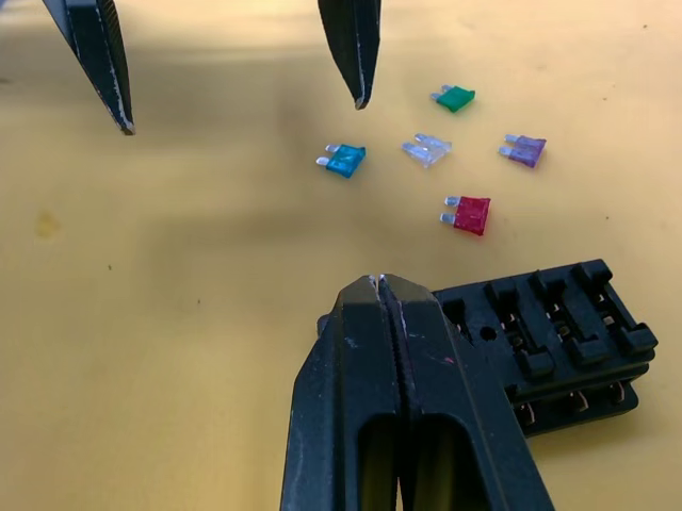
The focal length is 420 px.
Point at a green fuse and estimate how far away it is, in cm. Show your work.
Position in the image: (453, 98)
Endpoints: (433, 93), (468, 102)
Span in pixels = √((468 - 433)² + (102 - 93)²) = 36 px
True span ≈ 2.0 cm
Distance from the camera = focal length · true span / span in pixels = 420 · 2.0 / 36 = 23.3 cm
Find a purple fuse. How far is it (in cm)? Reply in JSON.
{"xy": [526, 149], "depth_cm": 20.2}
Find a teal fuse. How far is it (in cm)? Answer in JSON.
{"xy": [346, 157], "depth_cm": 19.4}
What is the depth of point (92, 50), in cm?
11.9
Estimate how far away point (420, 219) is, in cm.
18.3
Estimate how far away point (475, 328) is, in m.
0.117
